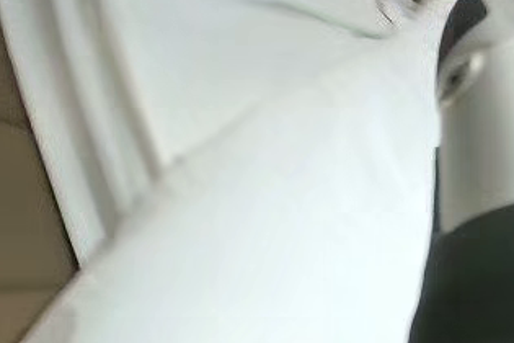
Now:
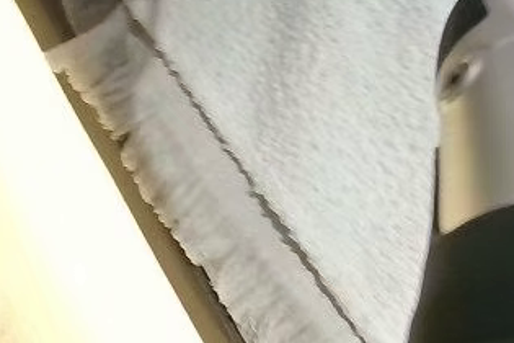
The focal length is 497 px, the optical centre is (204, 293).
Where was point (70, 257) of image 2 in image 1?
out of view
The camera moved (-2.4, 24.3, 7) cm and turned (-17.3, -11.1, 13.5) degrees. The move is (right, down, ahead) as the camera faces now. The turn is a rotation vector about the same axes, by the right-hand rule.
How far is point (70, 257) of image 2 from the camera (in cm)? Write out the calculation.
Same point in image 1: out of view, so can't triangulate
Depth ≈ 50.5 cm
